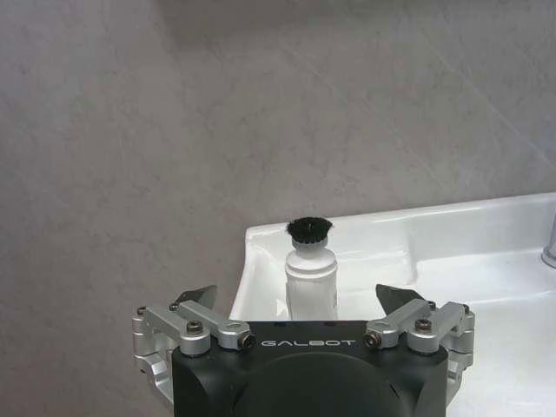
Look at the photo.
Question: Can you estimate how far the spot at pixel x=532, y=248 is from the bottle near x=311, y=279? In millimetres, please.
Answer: 363

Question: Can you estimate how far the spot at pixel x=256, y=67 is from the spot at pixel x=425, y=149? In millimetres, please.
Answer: 237

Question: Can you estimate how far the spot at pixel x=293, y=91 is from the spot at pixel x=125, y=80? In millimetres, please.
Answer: 211

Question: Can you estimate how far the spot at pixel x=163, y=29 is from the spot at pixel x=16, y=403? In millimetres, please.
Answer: 699

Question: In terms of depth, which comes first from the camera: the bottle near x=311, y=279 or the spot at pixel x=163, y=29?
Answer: bottle near x=311, y=279

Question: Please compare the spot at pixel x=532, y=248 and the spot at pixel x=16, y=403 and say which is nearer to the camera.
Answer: spot at pixel x=532, y=248

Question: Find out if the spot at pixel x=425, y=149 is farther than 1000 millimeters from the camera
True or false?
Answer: False

